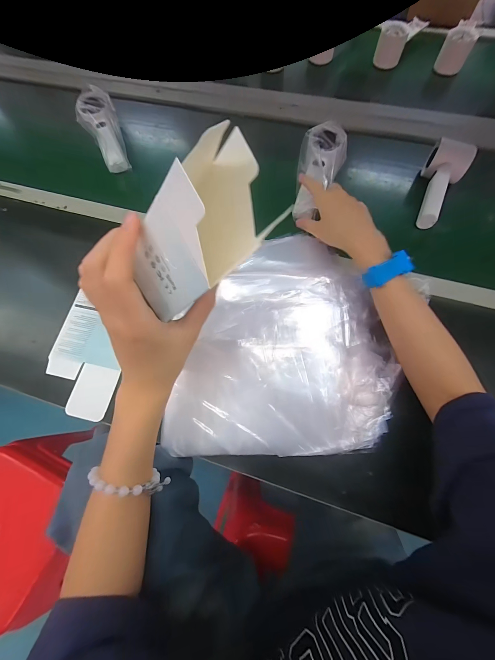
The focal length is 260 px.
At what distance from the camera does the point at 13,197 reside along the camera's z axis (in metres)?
0.485

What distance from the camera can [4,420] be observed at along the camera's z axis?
1.130 m

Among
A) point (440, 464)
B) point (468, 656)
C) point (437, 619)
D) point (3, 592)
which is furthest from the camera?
point (3, 592)

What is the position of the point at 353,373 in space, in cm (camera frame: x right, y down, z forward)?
(13.2, 5.4, 32.8)

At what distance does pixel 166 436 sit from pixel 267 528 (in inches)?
14.33

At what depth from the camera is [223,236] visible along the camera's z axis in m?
0.168

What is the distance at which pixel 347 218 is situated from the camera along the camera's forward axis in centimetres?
34.8

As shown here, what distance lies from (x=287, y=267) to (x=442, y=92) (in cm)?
59.5

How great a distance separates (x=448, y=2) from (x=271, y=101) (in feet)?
1.494

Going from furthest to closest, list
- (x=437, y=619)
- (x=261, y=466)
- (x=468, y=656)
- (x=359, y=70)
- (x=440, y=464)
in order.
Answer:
1. (x=359, y=70)
2. (x=261, y=466)
3. (x=440, y=464)
4. (x=437, y=619)
5. (x=468, y=656)

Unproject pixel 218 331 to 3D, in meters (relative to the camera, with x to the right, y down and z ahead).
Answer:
(-0.040, 0.003, 0.359)

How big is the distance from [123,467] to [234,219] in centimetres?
22.4

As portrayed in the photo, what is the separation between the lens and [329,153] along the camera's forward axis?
1.389ft

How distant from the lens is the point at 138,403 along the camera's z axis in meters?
0.236

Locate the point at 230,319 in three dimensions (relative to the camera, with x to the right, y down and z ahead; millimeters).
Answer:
(-24, -15, 364)

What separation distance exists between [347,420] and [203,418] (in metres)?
0.179

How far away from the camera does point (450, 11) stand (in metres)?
0.580

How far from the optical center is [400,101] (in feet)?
2.026

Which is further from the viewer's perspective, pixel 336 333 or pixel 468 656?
pixel 336 333

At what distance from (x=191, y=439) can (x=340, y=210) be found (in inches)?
14.29

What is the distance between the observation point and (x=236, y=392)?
339 mm

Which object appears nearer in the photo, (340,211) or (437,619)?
(437,619)
